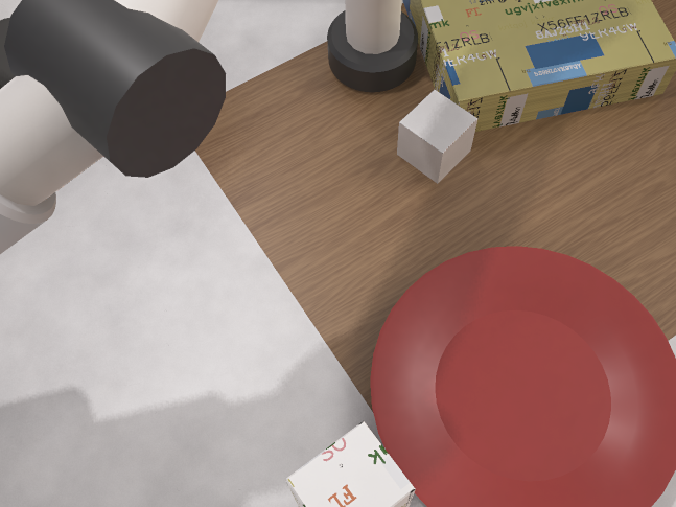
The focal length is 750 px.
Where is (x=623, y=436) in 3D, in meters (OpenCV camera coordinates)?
(0.205, 0.131, 0.530)

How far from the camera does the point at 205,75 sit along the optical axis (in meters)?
0.316

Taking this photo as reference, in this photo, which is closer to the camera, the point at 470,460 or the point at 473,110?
the point at 470,460

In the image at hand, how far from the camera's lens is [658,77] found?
25.73 inches

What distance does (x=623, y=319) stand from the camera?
0.564m

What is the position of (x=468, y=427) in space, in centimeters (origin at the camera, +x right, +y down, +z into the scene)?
(9.5, 12.6, 54.1)

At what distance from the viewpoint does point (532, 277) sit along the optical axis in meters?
0.584

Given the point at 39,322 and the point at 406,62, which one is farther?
the point at 406,62

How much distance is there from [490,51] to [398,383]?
11.72 inches

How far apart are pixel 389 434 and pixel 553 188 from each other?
0.260 metres

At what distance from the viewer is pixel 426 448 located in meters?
0.527

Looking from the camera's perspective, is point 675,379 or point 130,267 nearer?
point 675,379

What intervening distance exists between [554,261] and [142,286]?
0.329m

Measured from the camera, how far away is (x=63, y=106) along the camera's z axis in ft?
1.009

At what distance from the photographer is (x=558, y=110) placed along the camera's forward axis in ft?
2.176

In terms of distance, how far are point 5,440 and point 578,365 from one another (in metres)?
0.427

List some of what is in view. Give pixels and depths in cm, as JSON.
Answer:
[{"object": "plate", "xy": [528, 391], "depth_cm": 55.2}, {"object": "cube", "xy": [436, 136], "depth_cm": 60.8}]

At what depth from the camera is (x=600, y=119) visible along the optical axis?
2.190 feet
